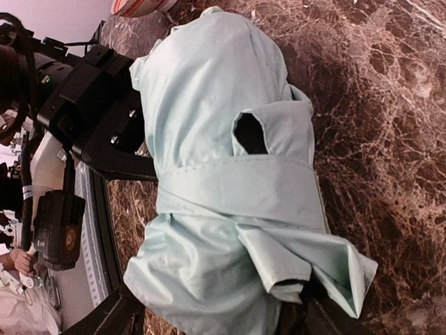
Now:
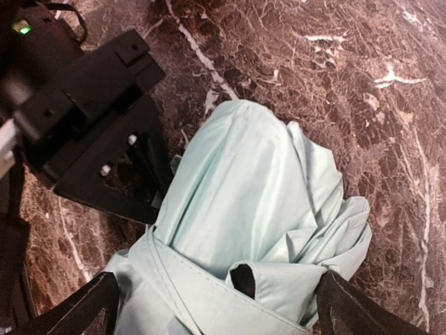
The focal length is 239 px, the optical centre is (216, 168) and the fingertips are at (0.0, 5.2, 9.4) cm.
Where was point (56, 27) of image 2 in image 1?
[67, 69]
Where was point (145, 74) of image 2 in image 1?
[113, 65]
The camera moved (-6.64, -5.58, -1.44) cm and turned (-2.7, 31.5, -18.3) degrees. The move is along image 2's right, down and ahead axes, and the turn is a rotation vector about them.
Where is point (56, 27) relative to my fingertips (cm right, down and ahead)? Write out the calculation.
In image 1: (67, 69)
Lens distortion: too large to triangulate
Depth ~ 8.7 cm
Right of the camera ~ -8.0 cm
Down from the camera ~ -7.1 cm
From the fingertips = (right, down, depth) - fingertips = (-8.0, -7.1, 8.7) - (0.0, 5.2, 9.4) = (-8.0, -12.3, -0.7) cm
Between the fingers? no
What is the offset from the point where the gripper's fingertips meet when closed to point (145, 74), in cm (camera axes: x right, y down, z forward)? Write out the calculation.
In image 1: (113, 65)
Lens distortion: too large to triangulate
Depth ~ 9.4 cm
Right of the camera ~ -3.0 cm
Down from the camera ~ -4.0 cm
From the fingertips = (right, down, depth) - fingertips = (-3.0, -4.0, 9.4) - (0.0, 5.2, 9.4) = (-3.0, -9.2, 0.0) cm
Between the fingers? no
